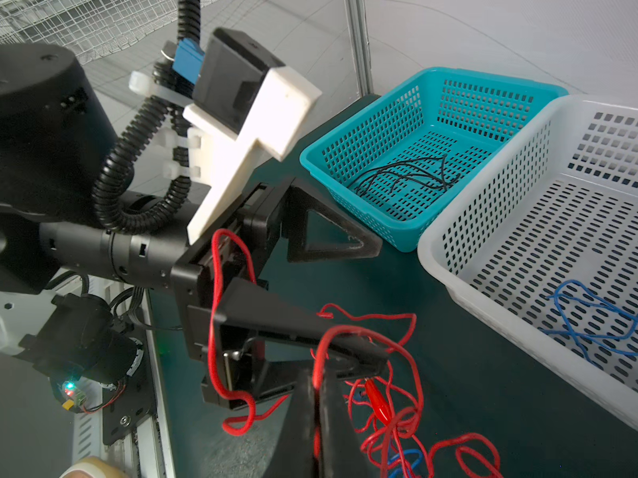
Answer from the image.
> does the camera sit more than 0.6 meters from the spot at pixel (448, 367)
no
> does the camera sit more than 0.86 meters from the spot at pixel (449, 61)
no
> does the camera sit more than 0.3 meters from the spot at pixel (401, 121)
yes
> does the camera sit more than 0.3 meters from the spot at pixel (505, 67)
yes
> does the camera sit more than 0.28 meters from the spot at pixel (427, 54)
yes
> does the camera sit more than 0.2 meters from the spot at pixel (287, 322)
no
